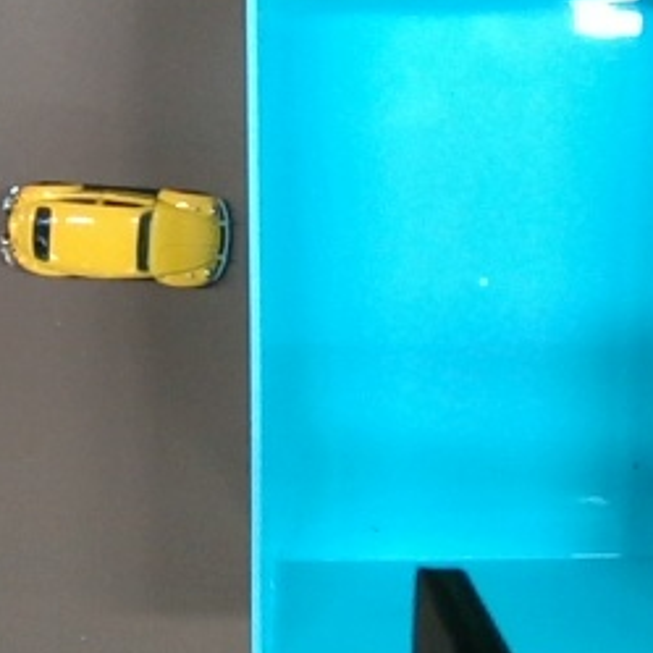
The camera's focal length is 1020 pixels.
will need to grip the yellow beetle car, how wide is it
about 4.4 cm
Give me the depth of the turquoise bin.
about 51.2 cm
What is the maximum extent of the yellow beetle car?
about 11.1 cm
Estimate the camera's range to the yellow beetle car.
about 49.0 cm
